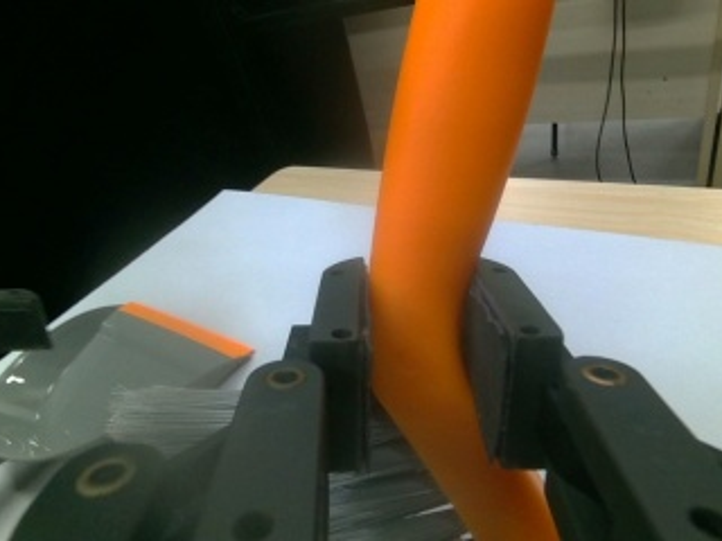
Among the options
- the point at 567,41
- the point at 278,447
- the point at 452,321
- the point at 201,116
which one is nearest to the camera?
the point at 278,447

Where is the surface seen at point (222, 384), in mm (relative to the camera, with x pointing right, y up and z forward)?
(-97, -80, 344)

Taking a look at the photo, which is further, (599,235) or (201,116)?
(201,116)

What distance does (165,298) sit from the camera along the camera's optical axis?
45.7 centimetres

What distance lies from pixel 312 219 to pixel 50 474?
0.296 m

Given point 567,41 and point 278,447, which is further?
point 567,41

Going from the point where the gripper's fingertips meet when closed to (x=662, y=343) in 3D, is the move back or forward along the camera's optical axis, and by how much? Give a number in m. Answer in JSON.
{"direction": "forward", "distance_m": 0.158}

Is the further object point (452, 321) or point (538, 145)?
point (538, 145)

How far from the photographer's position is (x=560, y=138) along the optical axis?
176.2cm

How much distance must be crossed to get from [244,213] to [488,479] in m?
0.497

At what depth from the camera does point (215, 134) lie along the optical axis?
3.633 ft

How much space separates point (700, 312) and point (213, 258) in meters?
0.407

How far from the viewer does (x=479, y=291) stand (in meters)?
0.089

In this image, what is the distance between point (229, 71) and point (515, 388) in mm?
1211

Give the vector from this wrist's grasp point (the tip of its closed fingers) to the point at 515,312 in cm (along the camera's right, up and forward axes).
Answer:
(1.4, -0.1, -3.3)

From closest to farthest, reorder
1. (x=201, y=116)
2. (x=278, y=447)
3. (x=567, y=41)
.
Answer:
(x=278, y=447) → (x=201, y=116) → (x=567, y=41)

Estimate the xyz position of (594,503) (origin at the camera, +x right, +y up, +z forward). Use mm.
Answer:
(29, -29, 60)

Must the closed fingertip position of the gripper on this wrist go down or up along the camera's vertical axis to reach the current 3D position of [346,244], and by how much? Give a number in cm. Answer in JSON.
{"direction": "up", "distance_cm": 3.0}

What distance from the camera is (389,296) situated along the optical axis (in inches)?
3.49

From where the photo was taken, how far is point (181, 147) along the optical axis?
103.0 cm

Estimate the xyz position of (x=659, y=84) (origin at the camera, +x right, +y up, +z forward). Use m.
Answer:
(0.741, 0.462, 1.193)

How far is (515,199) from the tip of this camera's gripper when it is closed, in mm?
372

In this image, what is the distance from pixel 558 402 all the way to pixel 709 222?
1.236ft

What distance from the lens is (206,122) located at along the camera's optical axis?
1.083 meters

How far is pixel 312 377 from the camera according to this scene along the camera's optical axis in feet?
0.225

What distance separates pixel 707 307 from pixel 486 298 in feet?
0.867

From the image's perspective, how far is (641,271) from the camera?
315 millimetres
